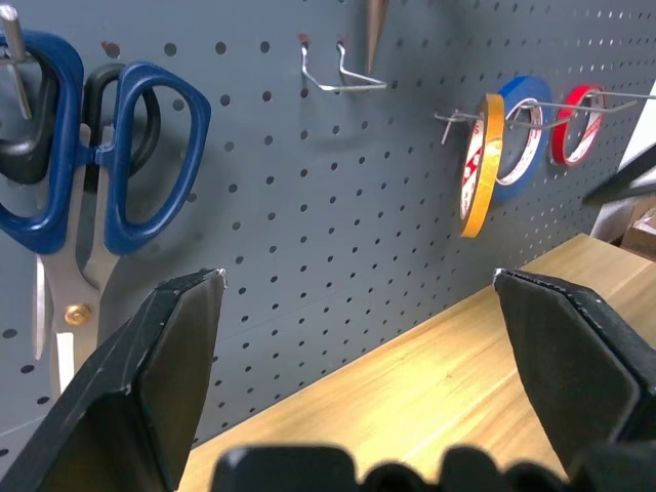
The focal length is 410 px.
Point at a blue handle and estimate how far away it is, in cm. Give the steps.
Position in the image: (126, 236)
Endpoints: (118, 254), (173, 75)
Span in the image = sqrt((173 - 118)^2 + (254 - 75)^2) = 187 px
Physical span ≈ 7.6 cm
Distance from the camera = focal length * physical span / span in the image = 410 * 7.6 / 187 = 16.7 cm
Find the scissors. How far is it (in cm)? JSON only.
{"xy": [48, 235], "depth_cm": 15.1}
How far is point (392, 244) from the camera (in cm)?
34.4
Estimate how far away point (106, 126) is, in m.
0.161
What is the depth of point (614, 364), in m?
0.066
